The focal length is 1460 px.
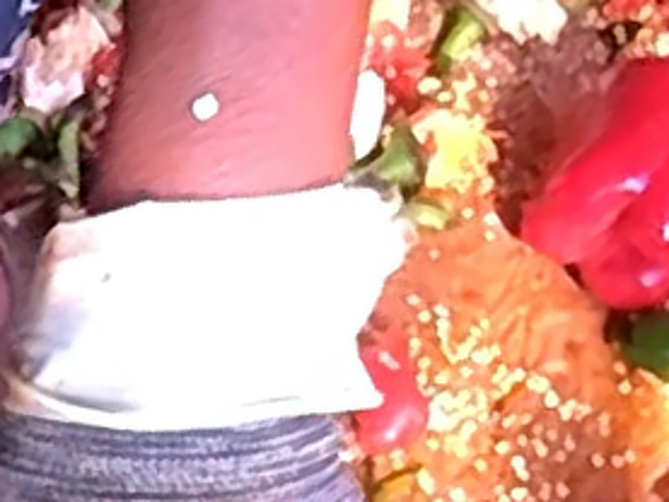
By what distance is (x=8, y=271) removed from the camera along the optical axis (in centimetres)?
48.9

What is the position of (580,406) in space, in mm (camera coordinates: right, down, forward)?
(89, 57, 541)

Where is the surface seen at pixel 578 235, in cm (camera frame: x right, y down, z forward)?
(8.8, -0.6, 54.4)

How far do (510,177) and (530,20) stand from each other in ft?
0.238

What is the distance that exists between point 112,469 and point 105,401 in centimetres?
1.2

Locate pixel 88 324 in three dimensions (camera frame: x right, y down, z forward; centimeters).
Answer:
(-4.4, 1.3, 25.9)

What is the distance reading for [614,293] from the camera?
0.548m

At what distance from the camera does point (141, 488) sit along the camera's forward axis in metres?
0.256

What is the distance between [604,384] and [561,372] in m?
0.016

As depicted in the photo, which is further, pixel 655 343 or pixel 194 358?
pixel 655 343

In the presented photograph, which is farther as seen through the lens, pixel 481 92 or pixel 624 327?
pixel 481 92

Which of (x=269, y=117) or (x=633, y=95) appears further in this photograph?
(x=633, y=95)

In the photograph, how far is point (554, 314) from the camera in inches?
22.11

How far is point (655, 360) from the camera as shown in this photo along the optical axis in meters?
0.539

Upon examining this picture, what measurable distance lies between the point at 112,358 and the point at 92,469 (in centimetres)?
2.0

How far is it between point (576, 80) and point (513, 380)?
5.94 inches

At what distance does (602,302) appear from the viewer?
557 mm

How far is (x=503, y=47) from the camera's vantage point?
2.061 ft

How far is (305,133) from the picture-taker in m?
0.279

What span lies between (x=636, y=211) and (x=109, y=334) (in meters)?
0.304

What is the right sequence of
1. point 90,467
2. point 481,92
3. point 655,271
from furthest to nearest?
1. point 481,92
2. point 655,271
3. point 90,467

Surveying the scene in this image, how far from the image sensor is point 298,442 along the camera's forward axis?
274 mm

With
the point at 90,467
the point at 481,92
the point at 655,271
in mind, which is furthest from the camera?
the point at 481,92
